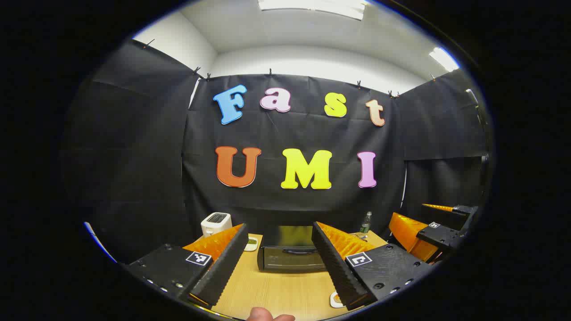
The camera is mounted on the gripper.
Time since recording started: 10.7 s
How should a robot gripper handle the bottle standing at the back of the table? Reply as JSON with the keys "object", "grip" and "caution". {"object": "bottle", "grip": "close the jaws gently around the sides of its body", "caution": "keep it upright and avoid knocking it over"}
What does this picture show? A fisheye view shows black gripper jaws with orange inner parts over a wooden table with a few items on it, in front of a black curtain decorated with colourful letters.
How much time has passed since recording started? 10.7 seconds
Who's closer to the camera, the closed black metal electric oven seen at (290, 254) or the spot at (388, 183)? Reply in plain English. The closed black metal electric oven seen at (290, 254), it seems.
